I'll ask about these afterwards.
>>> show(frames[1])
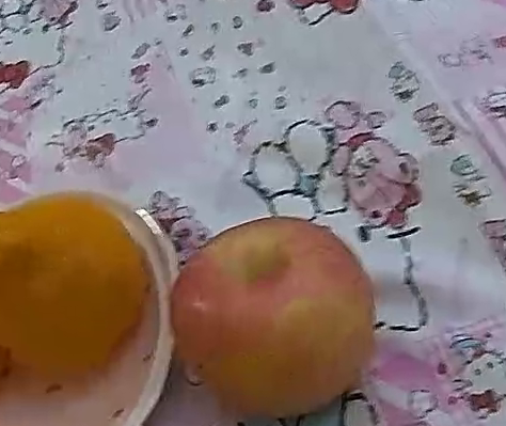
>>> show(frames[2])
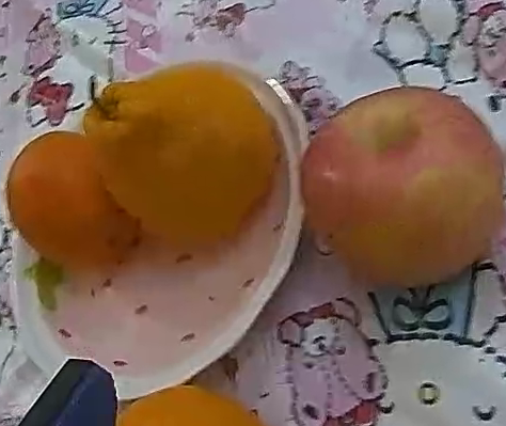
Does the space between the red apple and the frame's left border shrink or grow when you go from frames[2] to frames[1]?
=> shrink
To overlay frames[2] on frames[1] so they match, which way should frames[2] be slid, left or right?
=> left
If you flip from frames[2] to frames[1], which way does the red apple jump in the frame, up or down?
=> down
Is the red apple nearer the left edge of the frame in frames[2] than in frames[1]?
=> no
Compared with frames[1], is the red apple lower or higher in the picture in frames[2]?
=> higher
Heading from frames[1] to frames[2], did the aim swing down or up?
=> down
